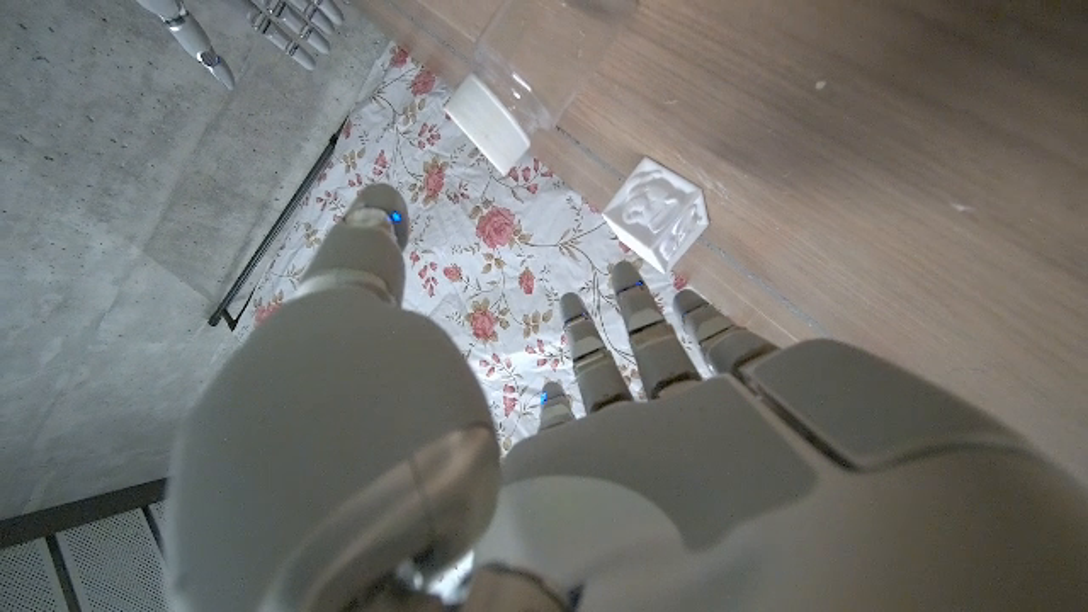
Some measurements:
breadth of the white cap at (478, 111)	18 mm
